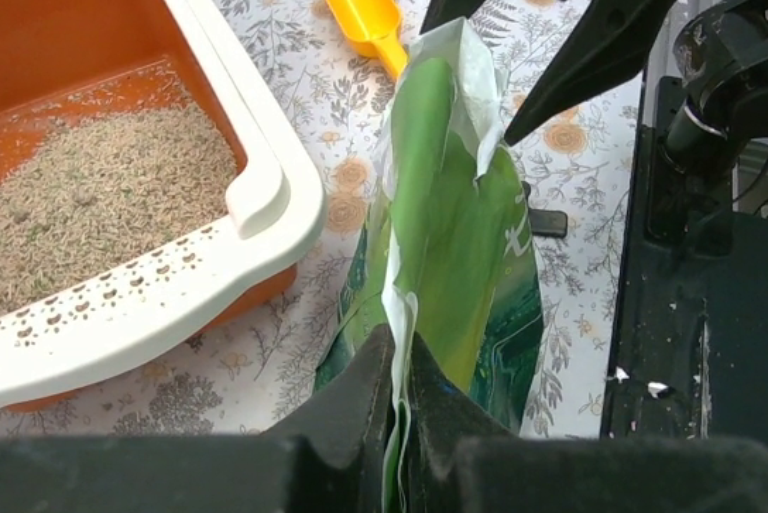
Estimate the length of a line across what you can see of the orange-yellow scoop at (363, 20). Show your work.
Actual size ≈ 6.2 cm
Edge pixels: (343, 33), (395, 1)
Apparent size = sqrt((395 - 343)^2 + (33 - 1)^2) = 61 px
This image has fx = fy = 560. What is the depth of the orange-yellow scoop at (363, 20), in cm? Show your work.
Distance from the camera = focal length * actual size / apparent size = 560 * 6.2 / 61 = 56.9 cm
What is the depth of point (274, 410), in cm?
39.3
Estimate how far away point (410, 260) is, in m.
0.126
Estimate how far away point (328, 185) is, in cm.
49.1
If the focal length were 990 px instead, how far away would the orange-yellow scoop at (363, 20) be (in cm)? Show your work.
Distance from the camera = focal length * actual size / apparent size = 990 * 6.2 / 61 = 100.6 cm
